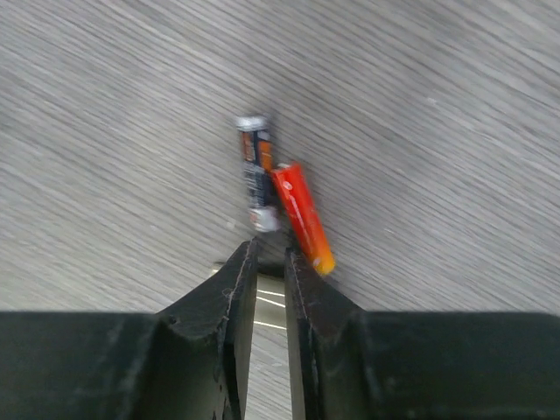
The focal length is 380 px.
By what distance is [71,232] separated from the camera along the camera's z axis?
161 mm

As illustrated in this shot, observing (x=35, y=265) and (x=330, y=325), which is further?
(x=35, y=265)

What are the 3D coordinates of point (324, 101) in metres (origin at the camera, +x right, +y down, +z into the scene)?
(0.015, -0.038, 0.132)

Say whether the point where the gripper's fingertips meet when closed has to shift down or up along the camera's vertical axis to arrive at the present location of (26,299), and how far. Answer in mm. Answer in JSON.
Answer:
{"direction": "down", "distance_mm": 25}

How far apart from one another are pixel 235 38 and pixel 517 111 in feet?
0.322

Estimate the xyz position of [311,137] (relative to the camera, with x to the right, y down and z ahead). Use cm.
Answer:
(1.1, -2.6, 13.7)

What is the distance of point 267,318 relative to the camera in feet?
0.530

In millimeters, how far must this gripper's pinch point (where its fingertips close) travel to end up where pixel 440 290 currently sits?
70

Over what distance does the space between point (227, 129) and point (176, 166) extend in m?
0.025

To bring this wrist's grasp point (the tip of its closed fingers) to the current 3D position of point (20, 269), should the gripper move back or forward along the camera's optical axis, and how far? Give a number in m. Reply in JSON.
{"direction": "forward", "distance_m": 0.021}

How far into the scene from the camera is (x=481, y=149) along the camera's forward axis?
13.1 cm

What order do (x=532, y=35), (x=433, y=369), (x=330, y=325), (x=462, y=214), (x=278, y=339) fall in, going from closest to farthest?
(x=433, y=369) → (x=330, y=325) → (x=532, y=35) → (x=462, y=214) → (x=278, y=339)

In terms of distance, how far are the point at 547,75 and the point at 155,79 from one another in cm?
13.3

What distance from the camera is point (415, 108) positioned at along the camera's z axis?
0.130m

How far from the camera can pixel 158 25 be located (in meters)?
0.131

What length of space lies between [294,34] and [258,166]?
4.6cm

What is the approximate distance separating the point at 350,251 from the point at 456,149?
0.053 meters

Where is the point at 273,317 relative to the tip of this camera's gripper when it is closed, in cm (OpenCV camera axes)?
(0.1, 2.8, 1.1)

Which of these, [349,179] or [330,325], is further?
[349,179]

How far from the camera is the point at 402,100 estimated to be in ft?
0.424

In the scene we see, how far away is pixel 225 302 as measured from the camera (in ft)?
0.290

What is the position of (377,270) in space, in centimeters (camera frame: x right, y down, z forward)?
(3.9, 2.4, 15.0)

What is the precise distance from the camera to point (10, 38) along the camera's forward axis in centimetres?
13.8

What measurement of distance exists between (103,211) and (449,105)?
0.138m

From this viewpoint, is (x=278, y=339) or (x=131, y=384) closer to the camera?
(x=131, y=384)

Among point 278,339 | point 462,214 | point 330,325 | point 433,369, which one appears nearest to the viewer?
point 433,369

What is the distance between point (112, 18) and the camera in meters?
0.132
